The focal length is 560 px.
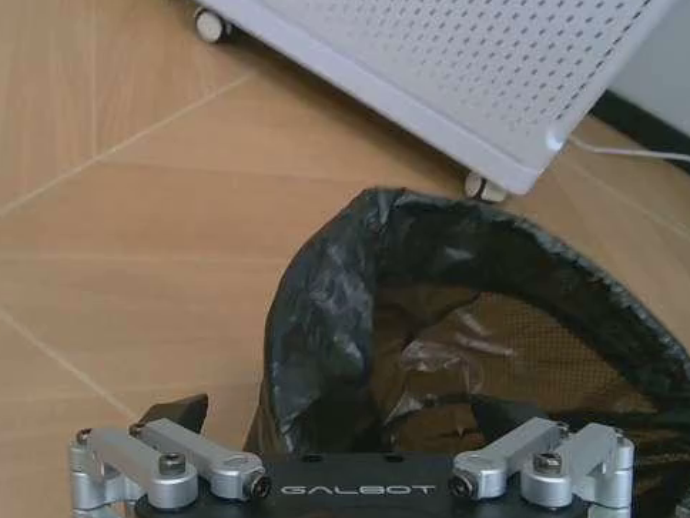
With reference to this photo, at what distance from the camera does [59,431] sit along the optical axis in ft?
1.298

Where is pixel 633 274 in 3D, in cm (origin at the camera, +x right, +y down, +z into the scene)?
(41.4, 2.3, 82.8)

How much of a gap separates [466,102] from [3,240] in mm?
536

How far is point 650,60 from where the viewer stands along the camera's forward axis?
1.065m

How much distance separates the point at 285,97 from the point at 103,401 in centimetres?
52.0

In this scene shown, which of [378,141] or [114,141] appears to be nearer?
[114,141]

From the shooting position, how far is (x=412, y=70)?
0.714m

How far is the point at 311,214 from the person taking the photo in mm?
659

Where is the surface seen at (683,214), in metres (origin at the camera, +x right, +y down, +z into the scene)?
(0.588, -0.076, 1.009)

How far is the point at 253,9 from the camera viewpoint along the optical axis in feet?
2.520

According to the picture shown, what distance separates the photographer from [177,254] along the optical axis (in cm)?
54.6

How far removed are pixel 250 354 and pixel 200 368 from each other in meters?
0.048

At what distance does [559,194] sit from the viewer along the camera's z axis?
2.967 feet

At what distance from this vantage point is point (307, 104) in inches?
31.80

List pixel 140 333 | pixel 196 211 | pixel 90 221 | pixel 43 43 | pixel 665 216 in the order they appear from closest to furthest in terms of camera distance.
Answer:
1. pixel 140 333
2. pixel 90 221
3. pixel 196 211
4. pixel 43 43
5. pixel 665 216

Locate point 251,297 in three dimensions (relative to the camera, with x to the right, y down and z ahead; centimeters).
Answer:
(-9.2, 3.8, 54.5)

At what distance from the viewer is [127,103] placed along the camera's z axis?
66.7 centimetres

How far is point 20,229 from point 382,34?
47.4 cm

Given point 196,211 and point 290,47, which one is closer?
point 196,211

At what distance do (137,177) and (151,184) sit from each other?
0.017m

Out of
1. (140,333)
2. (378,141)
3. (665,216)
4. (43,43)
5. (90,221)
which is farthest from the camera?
(665,216)

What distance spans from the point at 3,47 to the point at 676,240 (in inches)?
40.00

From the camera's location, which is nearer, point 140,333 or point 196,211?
point 140,333
